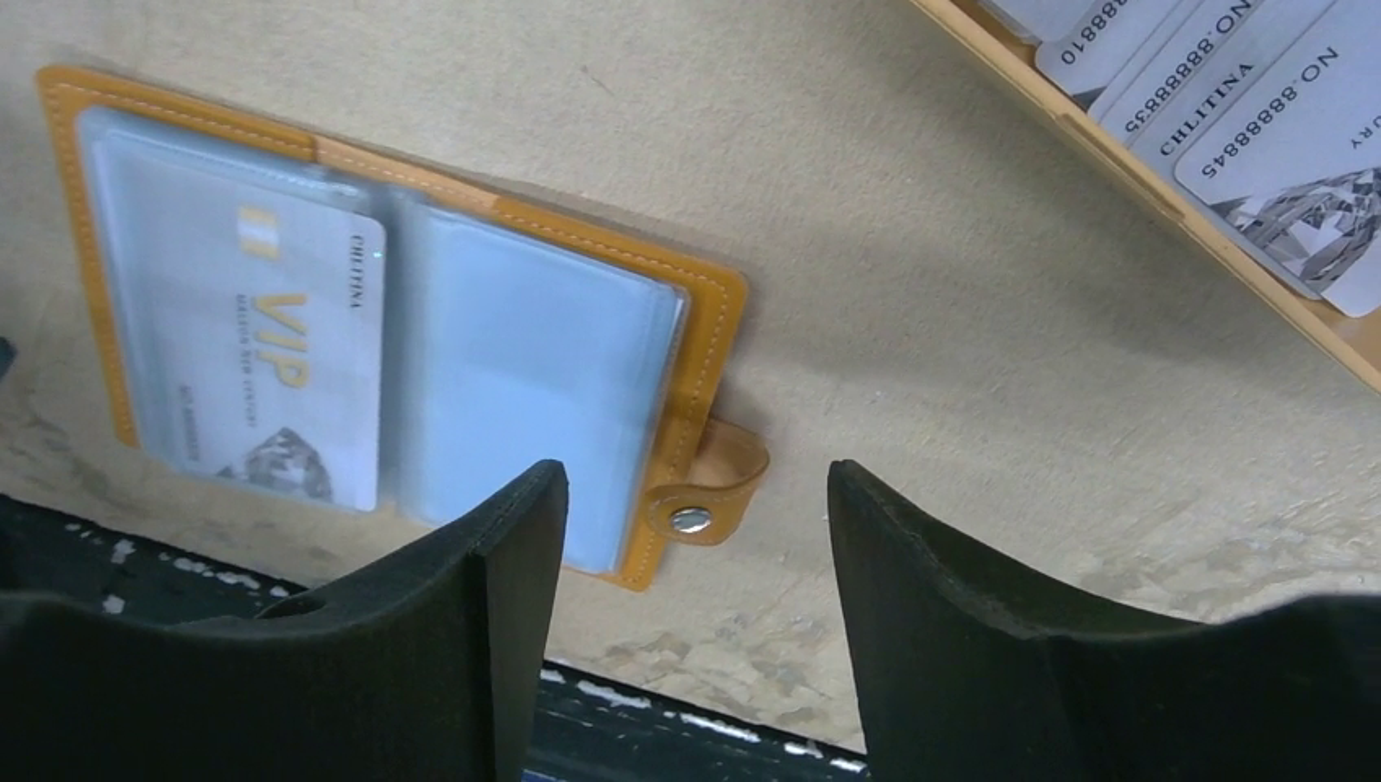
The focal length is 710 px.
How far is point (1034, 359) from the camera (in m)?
0.16
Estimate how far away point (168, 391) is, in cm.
17.7
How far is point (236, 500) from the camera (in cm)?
21.8
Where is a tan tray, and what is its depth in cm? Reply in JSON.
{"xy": [1052, 105], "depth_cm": 9.7}
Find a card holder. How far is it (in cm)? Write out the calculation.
Location: (559, 326)
Endpoints: (78, 252), (763, 445)
Apparent span = sqrt((763 - 78)^2 + (445 - 252)^2) = 712 px
Actual span: about 17.4 cm
Depth = focal length * actual span / apparent span = 710 * 17.4 / 712 = 17.4 cm
